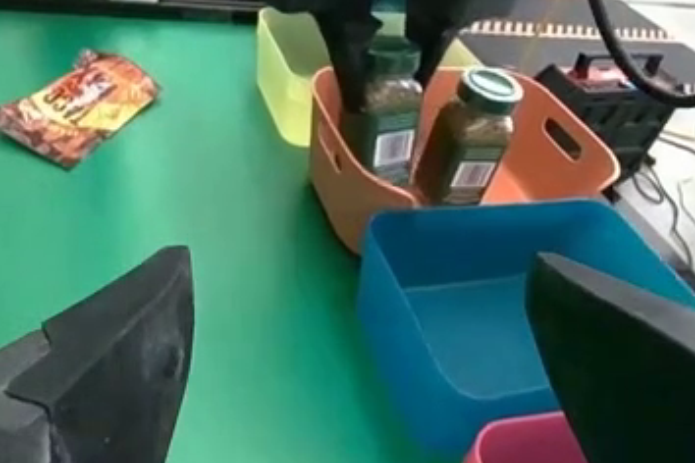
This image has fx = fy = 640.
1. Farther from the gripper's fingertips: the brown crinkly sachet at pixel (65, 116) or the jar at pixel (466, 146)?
the brown crinkly sachet
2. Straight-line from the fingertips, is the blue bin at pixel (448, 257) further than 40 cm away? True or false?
false
